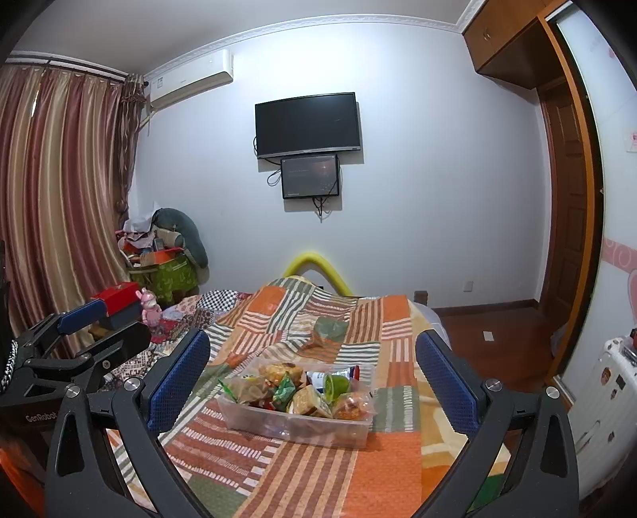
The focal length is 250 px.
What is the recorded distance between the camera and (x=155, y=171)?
1818 millimetres

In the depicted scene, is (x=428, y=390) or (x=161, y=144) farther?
(x=161, y=144)

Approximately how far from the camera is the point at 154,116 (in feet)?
5.524

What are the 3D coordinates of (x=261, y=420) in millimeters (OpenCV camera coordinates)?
(-81, 254, 338)

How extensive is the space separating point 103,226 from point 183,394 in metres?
2.088

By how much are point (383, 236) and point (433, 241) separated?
0.388 meters

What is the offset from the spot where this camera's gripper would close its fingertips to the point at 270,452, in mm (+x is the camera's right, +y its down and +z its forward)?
(-66, 263, 178)

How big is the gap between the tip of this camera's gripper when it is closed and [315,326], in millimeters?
692

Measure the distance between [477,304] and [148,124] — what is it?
3.434 m

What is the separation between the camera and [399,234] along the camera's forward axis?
168.4 centimetres

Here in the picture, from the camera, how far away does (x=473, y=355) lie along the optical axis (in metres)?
1.253

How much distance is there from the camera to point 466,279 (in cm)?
169.1

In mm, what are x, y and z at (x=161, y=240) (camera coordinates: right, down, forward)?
(-1210, -202, 1720)

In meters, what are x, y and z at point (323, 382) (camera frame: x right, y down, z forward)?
(0.022, 0.218, 0.421)

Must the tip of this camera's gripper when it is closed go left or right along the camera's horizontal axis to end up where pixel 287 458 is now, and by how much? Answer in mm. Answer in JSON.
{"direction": "left", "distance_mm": 38}

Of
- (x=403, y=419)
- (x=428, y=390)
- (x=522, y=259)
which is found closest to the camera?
(x=403, y=419)

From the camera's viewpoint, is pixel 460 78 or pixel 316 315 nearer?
pixel 316 315

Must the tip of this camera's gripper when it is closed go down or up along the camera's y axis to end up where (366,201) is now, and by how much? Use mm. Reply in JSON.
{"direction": "up", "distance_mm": 485}

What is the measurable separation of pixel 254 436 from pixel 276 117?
1782 millimetres

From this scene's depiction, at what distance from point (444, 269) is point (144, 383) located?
6.437ft

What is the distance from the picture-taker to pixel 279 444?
1.069 ft

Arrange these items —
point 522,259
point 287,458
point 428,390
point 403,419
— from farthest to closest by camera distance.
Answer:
point 522,259, point 428,390, point 403,419, point 287,458

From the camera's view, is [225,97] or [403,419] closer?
[403,419]

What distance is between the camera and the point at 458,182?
150.3cm

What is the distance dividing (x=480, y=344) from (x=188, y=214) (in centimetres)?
247.2

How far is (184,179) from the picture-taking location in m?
1.800

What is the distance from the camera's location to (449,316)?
5.813 feet
